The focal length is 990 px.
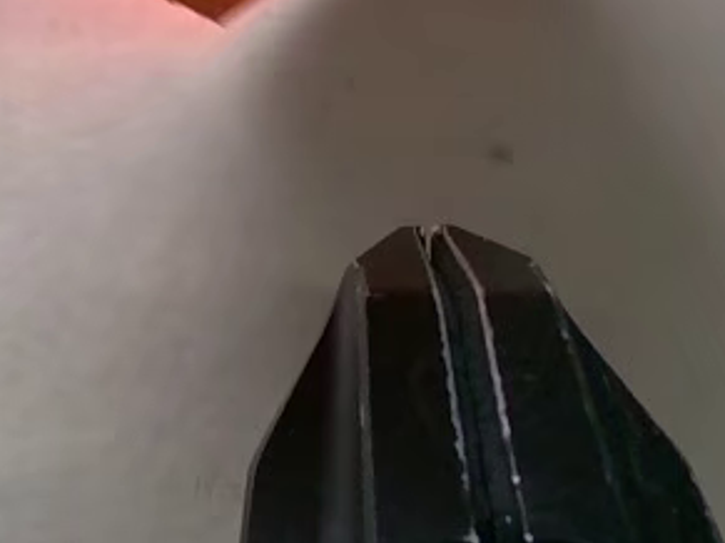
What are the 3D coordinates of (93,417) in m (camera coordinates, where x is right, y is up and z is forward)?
(-0.031, -0.017, 0.114)

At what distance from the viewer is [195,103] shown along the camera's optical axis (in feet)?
0.449

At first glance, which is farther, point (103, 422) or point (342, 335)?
point (103, 422)

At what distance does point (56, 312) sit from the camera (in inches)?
4.69

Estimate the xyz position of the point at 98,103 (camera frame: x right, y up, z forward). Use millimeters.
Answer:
(-37, 23, 134)

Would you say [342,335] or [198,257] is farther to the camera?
[198,257]

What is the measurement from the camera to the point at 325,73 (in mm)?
143

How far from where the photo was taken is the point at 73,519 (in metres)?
0.109

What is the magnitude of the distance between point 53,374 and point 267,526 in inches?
2.31

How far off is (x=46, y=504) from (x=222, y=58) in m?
0.067

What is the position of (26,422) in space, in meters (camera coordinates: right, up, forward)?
(-0.038, -0.017, 0.113)

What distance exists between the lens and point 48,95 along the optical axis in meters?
0.134

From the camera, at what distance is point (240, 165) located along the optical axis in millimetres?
133

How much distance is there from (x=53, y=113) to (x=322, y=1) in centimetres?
4.4

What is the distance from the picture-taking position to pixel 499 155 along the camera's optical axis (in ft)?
0.468

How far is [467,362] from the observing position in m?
0.071

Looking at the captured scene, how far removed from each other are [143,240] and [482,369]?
0.220ft

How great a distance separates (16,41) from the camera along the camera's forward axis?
5.43 inches

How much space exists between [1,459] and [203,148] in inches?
1.90

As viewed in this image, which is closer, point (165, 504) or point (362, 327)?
point (362, 327)
